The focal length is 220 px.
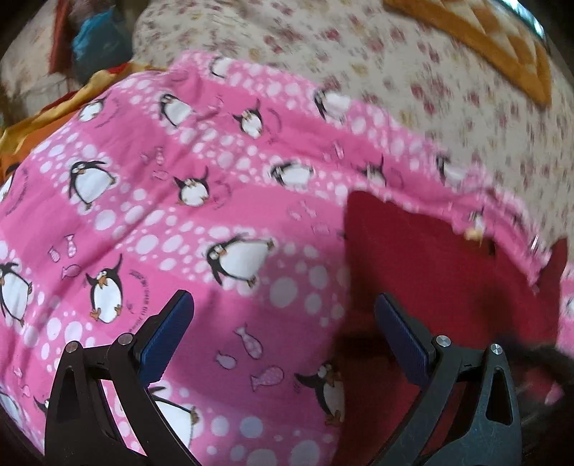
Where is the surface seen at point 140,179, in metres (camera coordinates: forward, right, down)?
(0.190, -0.150, -0.058)

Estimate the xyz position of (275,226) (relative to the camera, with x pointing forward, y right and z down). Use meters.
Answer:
(0.194, -0.008, -0.008)

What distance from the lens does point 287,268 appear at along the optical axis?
0.16m

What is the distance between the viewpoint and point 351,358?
4.77 inches

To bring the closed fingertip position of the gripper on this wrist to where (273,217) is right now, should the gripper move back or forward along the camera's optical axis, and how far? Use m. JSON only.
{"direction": "forward", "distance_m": 0.073}

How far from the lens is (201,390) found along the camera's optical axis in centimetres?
9.8

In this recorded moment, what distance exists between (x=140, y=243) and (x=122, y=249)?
0.060ft

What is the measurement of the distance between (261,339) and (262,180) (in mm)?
183

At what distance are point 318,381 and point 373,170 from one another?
0.854 ft

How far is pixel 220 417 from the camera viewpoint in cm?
8.8

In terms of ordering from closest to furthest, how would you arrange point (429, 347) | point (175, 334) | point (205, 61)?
point (429, 347) < point (175, 334) < point (205, 61)

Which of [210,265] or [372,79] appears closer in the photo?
[210,265]

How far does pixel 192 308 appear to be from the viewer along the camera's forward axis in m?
0.11

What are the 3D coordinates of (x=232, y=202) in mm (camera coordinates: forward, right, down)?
(220, -53, -34)

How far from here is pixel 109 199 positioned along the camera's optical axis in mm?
161

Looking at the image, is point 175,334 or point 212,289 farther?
point 212,289

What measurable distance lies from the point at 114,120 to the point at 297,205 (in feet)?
0.77

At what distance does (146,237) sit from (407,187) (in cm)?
31.6

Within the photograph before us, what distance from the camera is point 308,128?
10.51 inches

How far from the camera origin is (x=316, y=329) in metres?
0.14

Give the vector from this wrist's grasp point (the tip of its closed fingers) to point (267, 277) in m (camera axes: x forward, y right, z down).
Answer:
(0.025, -0.012, -0.005)

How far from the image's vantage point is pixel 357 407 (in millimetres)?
98

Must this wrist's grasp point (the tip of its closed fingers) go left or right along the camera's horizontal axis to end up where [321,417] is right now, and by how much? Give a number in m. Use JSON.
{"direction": "right", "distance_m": 0.022}

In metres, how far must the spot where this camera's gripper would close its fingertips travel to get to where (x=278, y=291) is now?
0.02

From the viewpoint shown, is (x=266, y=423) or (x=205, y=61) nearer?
(x=266, y=423)

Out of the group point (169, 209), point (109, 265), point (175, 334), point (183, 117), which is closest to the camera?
point (175, 334)

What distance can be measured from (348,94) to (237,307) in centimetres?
30.7
